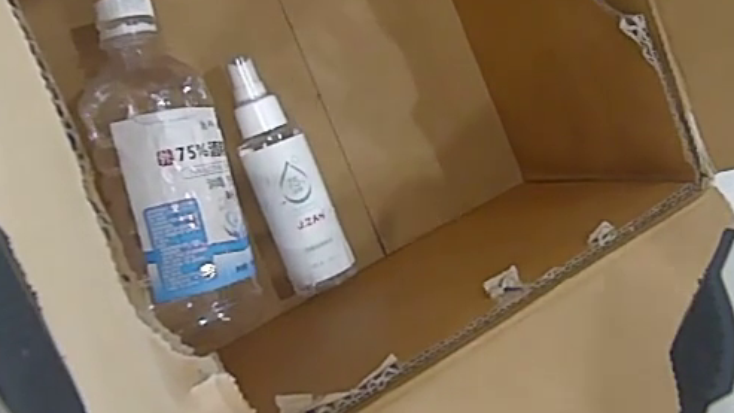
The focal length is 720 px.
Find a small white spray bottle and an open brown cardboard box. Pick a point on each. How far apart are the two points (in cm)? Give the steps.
Small white spray bottle: at (288, 202), depth ≈ 40.6 cm
Open brown cardboard box: at (521, 8), depth ≈ 42.2 cm
Difference across the image ≈ 17.9 cm
Depth difference = 42.2 - 40.6 = 1.6 cm
Straight-line distance = √(difference across the image² + depth difference²) = √(17.9² + 1.6²) = 18.0 cm
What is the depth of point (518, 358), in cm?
30.3
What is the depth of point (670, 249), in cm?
33.6
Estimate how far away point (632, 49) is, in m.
0.360
